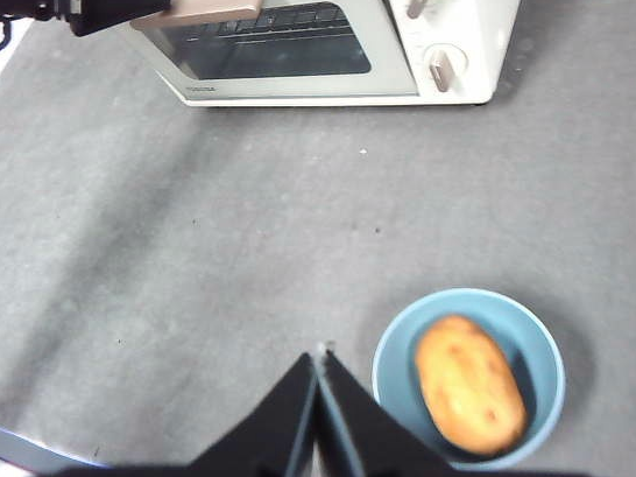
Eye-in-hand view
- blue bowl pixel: (400,387)
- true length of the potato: 93 mm.
